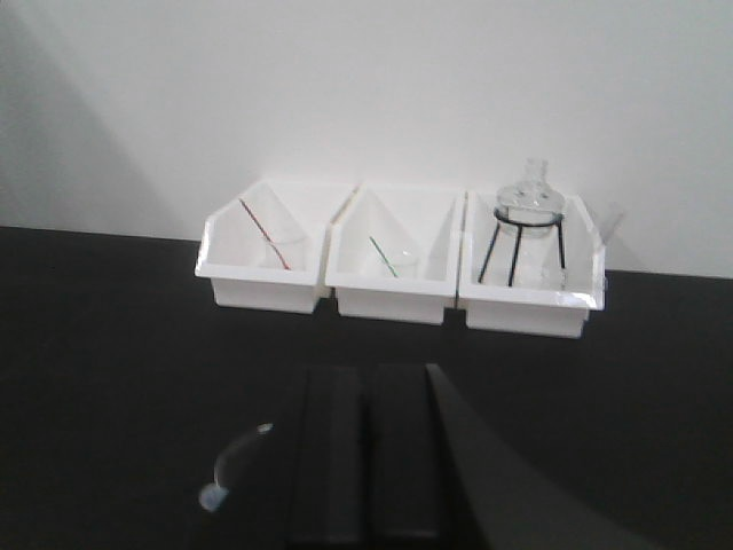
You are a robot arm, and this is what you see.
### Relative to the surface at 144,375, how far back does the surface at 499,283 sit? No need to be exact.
roughly 10 cm

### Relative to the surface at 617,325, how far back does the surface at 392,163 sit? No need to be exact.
roughly 13 cm

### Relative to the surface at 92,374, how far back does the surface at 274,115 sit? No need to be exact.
roughly 23 cm

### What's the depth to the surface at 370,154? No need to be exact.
roughly 81 cm

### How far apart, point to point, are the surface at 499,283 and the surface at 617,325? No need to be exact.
roughly 15 cm

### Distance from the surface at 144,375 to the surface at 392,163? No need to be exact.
roughly 44 cm

